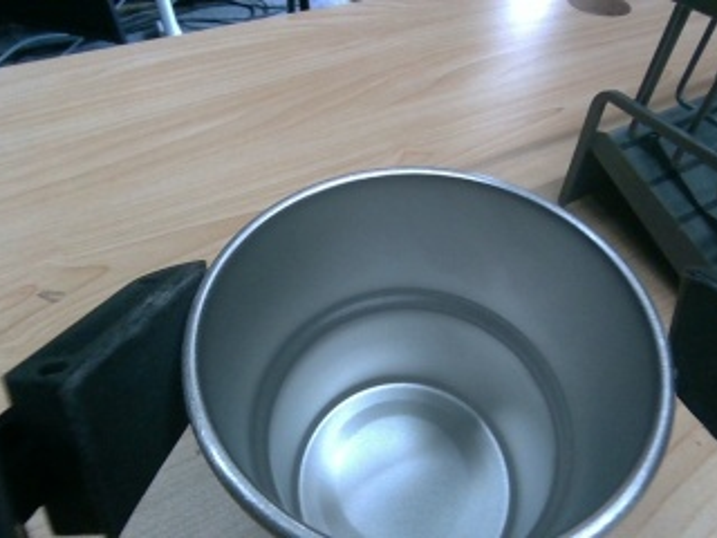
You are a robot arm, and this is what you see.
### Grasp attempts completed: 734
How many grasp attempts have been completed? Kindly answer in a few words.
734 grasp attempts

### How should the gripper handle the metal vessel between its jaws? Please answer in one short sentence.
Grip it gently but firmly on opposite sides to avoid denting its wall.

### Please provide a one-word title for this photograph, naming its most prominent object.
Cup

### Give me the range from the camera to the steel cup at (424,359). Reply in plain English.
It's about 12.9 cm away.

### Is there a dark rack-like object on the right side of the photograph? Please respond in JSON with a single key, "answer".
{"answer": "yes"}

